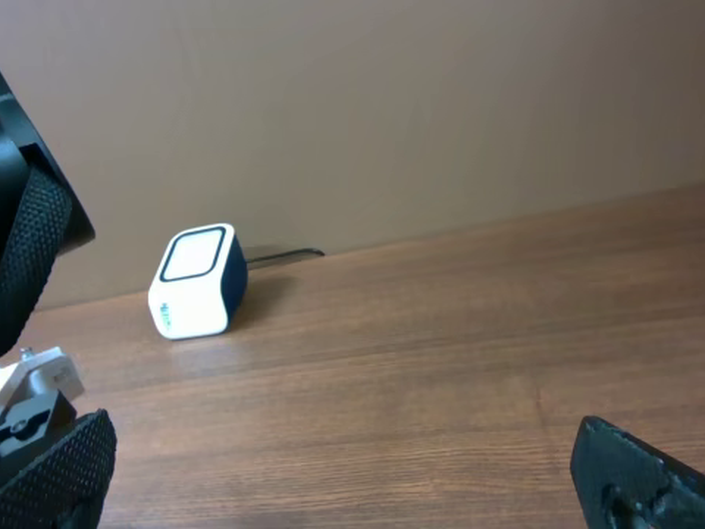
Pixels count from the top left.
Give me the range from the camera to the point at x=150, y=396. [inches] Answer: The point at x=150, y=396 is at a depth of 17.7 in.
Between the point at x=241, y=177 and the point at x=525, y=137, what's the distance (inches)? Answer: The point at x=525, y=137 lies at a distance from the point at x=241, y=177 of about 13.7 in.
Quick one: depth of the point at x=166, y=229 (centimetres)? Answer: From the viewpoint of this photo, the point at x=166, y=229 is 64.7 cm away.
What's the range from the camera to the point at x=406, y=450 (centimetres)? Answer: From the lens, the point at x=406, y=450 is about 32.2 cm away.
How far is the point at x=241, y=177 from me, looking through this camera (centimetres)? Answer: The point at x=241, y=177 is at a depth of 60.5 cm.
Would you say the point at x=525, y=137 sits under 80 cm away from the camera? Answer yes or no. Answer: Yes.
